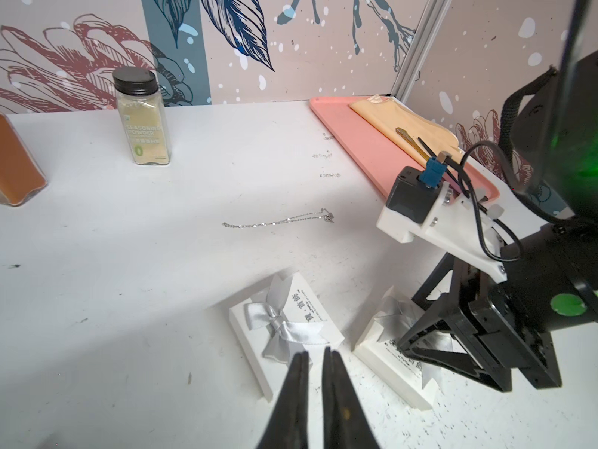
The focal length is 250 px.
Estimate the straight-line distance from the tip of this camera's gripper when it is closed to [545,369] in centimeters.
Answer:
14.9

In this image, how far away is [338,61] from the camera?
61.6cm

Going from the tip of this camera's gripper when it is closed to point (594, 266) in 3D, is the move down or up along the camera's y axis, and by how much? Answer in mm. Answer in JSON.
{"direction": "up", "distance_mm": 27}

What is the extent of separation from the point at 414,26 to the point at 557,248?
0.745m

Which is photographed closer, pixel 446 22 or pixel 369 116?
pixel 369 116

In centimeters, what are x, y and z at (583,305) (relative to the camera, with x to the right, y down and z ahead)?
(16.1, 4.3, 13.2)

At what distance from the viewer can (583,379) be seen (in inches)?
10.92

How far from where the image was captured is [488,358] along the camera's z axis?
0.158m

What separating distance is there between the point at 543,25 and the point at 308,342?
0.720 meters

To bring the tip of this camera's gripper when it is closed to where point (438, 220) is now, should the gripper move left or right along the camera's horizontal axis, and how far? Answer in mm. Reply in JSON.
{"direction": "right", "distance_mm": 96}

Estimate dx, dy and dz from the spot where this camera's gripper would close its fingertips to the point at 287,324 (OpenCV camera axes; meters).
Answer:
(-0.015, 0.032, 0.123)

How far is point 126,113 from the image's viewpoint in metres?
0.307

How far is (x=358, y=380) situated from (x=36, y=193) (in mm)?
397

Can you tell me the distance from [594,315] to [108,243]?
0.398 m

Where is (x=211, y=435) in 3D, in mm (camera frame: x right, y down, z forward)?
(-65, 150, 199)

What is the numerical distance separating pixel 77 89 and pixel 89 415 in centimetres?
44.1

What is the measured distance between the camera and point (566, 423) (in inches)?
9.64

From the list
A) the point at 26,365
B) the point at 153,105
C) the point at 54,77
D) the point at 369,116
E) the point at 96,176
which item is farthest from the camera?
the point at 369,116

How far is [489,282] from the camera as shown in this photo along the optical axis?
158mm

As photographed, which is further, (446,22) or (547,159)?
(446,22)

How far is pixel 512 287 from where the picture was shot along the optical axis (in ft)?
0.515

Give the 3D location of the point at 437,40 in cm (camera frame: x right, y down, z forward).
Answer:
(37.7, -46.5, 64.8)

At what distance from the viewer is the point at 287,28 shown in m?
0.511

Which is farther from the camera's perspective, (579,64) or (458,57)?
(458,57)

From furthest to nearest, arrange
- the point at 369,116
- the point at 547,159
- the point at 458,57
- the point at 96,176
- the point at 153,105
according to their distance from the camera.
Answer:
the point at 458,57
the point at 369,116
the point at 96,176
the point at 153,105
the point at 547,159

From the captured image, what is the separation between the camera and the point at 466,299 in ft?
0.541

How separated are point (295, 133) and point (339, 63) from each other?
0.892 ft
